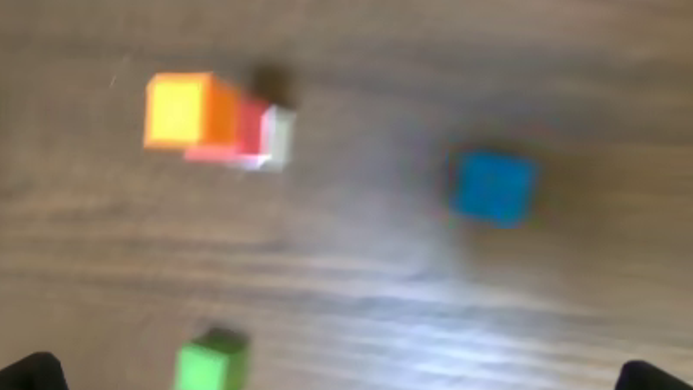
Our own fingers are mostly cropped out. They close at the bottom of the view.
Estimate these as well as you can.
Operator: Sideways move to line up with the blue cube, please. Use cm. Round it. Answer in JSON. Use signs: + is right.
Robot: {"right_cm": 6}
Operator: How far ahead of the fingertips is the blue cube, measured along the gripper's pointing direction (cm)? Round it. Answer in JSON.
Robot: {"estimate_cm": 16}
